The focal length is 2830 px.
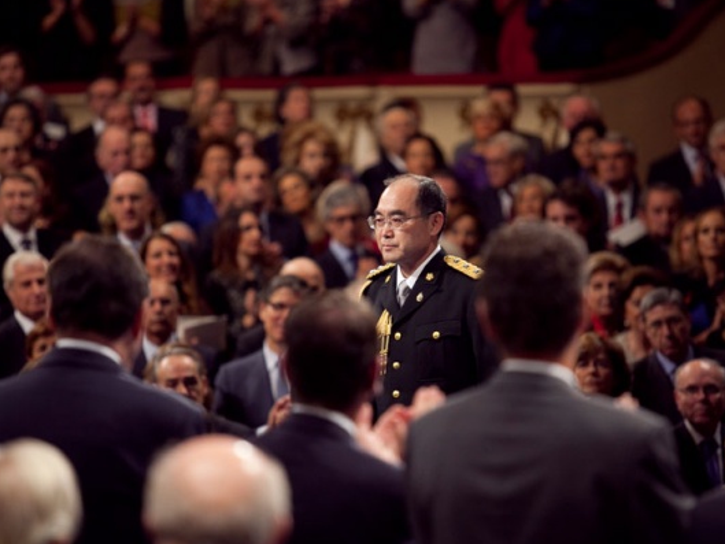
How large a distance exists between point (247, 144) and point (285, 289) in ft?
16.3

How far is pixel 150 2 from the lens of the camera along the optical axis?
72.2ft

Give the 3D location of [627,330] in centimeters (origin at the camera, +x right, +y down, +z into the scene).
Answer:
(132, 29, 1410)

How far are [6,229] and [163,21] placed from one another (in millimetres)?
6695

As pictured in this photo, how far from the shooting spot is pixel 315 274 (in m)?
14.0

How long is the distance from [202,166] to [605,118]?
3.32 m

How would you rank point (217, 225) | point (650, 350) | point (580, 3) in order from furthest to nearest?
point (580, 3) → point (217, 225) → point (650, 350)

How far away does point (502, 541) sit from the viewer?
530cm

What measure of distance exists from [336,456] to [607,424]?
2.35 feet

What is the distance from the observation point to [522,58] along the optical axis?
20.7m

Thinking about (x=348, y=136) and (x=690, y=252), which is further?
(x=348, y=136)

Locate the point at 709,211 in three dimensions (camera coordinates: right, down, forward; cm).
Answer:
(185, -32, 1507)

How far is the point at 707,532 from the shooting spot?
5.46m

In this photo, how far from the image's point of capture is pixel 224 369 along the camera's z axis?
1309 centimetres

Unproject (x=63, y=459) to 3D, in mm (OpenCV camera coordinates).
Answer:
(-589, 370, 5583)

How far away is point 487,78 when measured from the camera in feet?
66.4

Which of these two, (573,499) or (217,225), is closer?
(573,499)

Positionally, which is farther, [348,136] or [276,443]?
[348,136]

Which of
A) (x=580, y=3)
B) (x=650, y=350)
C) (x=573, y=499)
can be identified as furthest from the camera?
(x=580, y=3)

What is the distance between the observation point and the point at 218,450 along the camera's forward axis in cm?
482

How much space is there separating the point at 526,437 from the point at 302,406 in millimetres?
688

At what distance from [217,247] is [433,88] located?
533 cm

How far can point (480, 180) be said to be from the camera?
18.2 m
